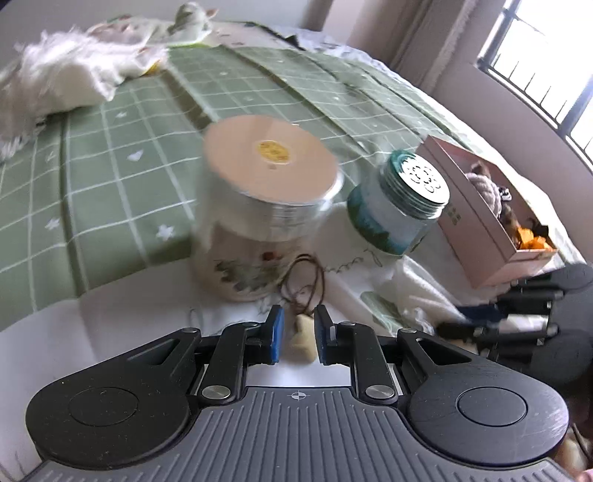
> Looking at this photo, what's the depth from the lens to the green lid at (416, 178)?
21.5 centimeters
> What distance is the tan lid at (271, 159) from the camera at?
13.1 centimeters
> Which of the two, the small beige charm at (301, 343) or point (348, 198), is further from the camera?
Point (348, 198)
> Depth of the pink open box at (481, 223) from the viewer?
25.3 centimeters
